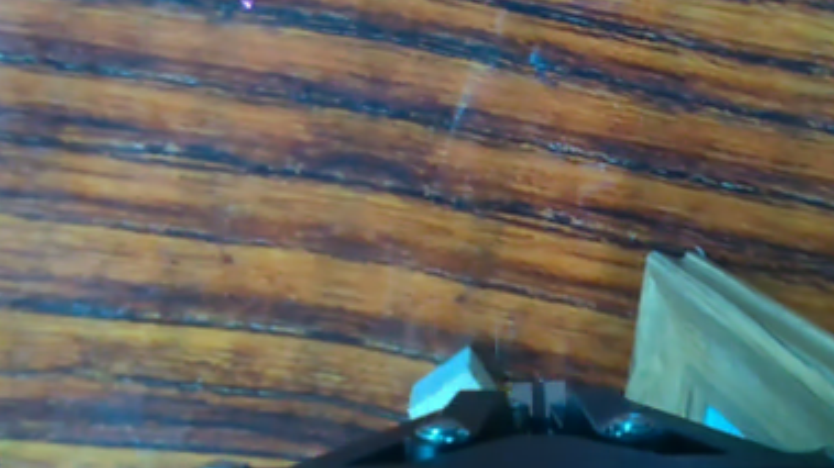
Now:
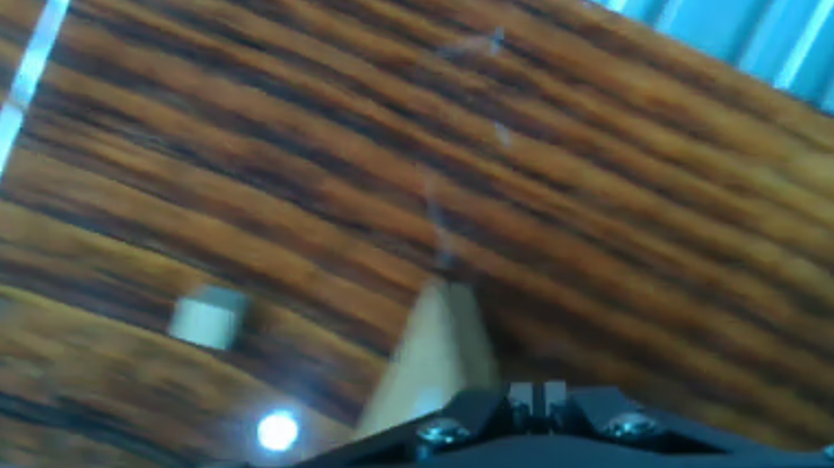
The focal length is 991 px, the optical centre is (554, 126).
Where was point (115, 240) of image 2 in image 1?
[135, 322]
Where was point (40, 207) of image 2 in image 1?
[7, 300]
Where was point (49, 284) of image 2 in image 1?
[48, 418]
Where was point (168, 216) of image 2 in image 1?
[208, 263]
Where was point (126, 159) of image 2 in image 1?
[123, 189]
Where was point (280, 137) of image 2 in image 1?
[352, 95]
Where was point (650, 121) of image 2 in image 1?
out of view
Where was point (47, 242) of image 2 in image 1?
[30, 353]
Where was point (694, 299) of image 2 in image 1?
out of view
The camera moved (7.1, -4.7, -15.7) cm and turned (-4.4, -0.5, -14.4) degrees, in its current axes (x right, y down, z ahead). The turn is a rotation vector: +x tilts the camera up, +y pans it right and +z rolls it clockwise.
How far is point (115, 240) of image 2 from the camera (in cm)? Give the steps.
Same point in image 1: (135, 322)
Lens distortion: small
With the camera's turn undone = (135, 322) rotated by (4.4, 0.5, 14.4) degrees = (123, 137)
Shift in y = 137 - 240 = -103 px
Pixels from centre = 137 - 126 = 11 px
Depth = (focal length * move down - pixels from centre * move ahead) / shift = (991 * (-4.7) - 11 * (-15.7)) / (-103) = (-4657.7 - (-172.7)) / (-103) = -4485 / (-103) = 43.5 cm
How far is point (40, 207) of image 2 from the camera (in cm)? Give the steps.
Same point in image 1: (7, 300)
Lens distortion: small
With the camera's turn undone = (7, 300) rotated by (4.4, 0.5, 14.4) degrees = (5, 84)
Shift in y = 84 - 207 = -123 px
Pixels from centre = 84 - 126 = -42 px
Depth = (focal length * move down - pixels from centre * move ahead) / shift = (991 * (-4.7) - (-42) * (-15.7)) / (-123) = (-4657.7 - 659.4) / (-123) = -5317.1 / (-123) = 43.2 cm
